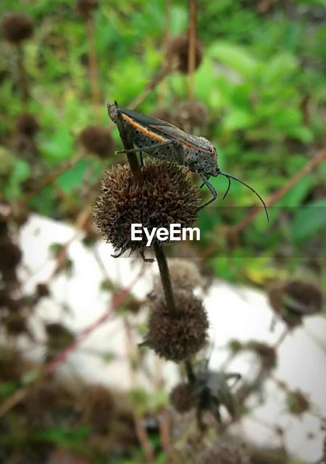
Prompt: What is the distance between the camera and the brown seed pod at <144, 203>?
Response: 103 millimeters

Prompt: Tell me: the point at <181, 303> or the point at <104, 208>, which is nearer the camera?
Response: the point at <104, 208>

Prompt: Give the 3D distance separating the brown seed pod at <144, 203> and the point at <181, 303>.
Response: 36 millimeters

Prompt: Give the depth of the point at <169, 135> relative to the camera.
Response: 100 millimeters

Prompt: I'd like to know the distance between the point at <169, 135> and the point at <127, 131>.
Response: 8 millimeters

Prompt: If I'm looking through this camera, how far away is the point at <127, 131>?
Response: 95 millimeters

